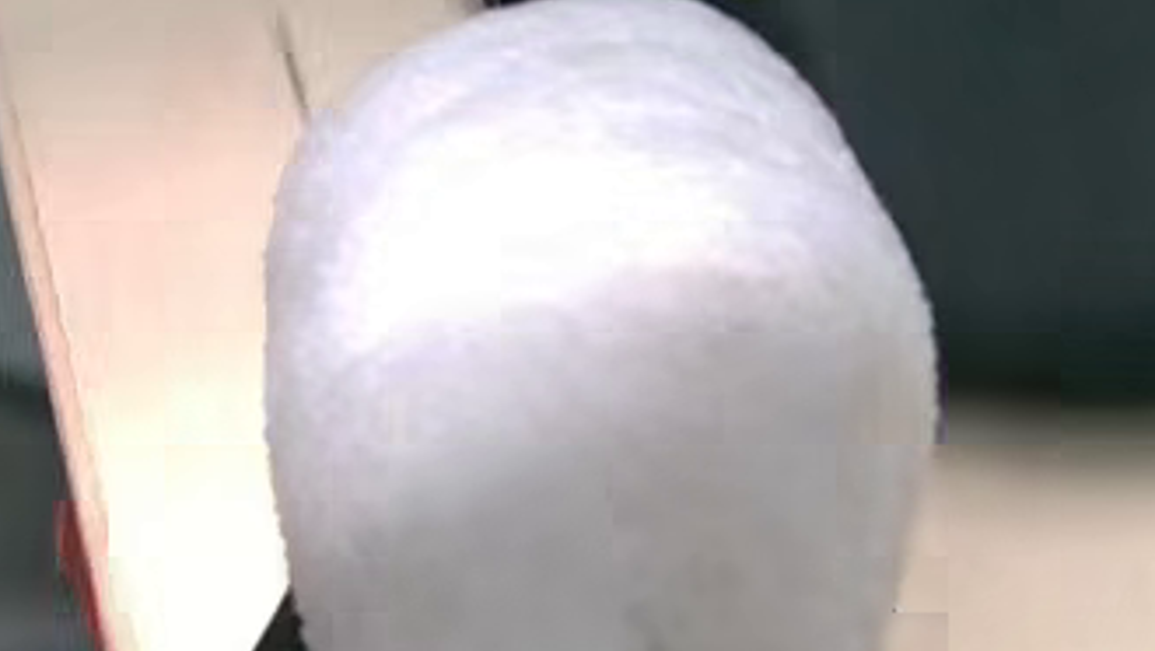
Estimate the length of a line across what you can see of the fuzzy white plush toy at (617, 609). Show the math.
Real span ≈ 2.7 cm
Edge pixels: (295, 609), (894, 609)
Span in the image = 894 − 295 = 599 px
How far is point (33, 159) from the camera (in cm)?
20.7
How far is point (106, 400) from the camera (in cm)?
19.7
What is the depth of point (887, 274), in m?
0.06
